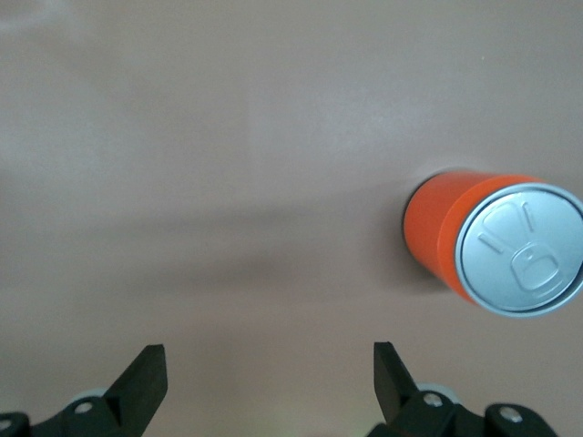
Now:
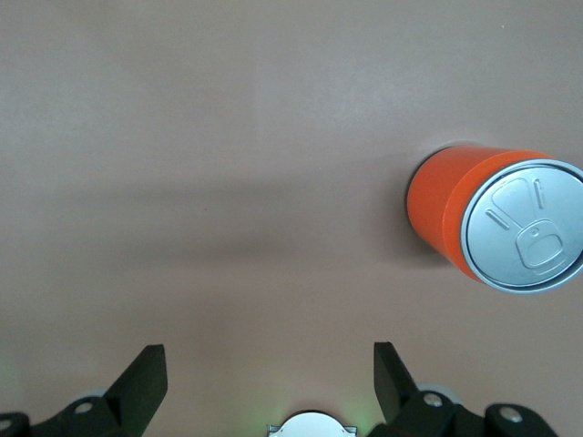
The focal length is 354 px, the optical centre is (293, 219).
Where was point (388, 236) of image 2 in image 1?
[388, 263]
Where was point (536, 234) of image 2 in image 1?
[530, 256]
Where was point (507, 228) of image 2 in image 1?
[501, 251]
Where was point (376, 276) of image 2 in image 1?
[378, 303]
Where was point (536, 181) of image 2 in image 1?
[525, 205]
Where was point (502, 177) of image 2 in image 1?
[492, 202]
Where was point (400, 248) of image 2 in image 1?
[400, 274]
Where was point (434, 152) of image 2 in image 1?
[427, 178]
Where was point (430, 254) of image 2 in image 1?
[429, 279]
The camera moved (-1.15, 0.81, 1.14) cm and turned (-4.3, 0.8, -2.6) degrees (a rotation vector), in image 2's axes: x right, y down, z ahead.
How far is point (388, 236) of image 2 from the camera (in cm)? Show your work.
Same point in image 1: (388, 263)
Lens distortion: small
Corrected for the turn = (388, 263) rotated by (4.3, -0.8, 2.6) degrees = (381, 240)
Shift in x = 381 - 388 = -7 px, too small to triangulate
Depth by eye ≈ 62.7 cm
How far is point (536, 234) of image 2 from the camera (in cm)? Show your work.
Same point in image 1: (530, 256)
Lens distortion: small
Corrected for the turn = (530, 256) rotated by (4.3, -0.8, 2.6) degrees = (520, 240)
Shift in x = 520 - 536 = -16 px
Pixels from centre = 520 - 293 = 227 px
Depth = (focal length * move right - pixels from centre * move ahead) / shift = (354 * (-1.15) - 227 * 1.14) / (-16) = (-407.1 - 258.78) / (-16) = -665.88 / (-16) = 41.6 cm
